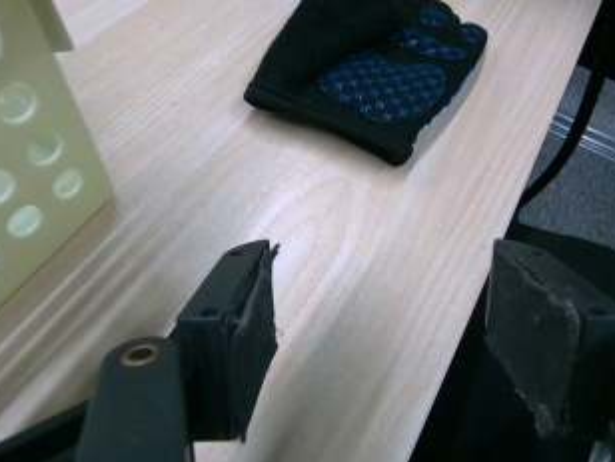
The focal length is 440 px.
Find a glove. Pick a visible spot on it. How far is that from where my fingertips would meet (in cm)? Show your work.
Where the fingertips would meet: at (384, 269), depth ≈ 11.4 cm
Glove: at (370, 61), depth ≈ 18.9 cm
Ahead = object depth − fingertip depth = 18.9 − 11.4 = 7.5 cm
Right of the fingertips ≈ 0.0 cm
Down from the fingertips ≈ -8.6 cm
Distance = √(ahead² + right² + down²) = √(7.5² + 0.0² + (-8.6)²) = 11.4 cm
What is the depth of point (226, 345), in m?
0.070
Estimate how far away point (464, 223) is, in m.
0.165
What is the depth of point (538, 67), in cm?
22.0
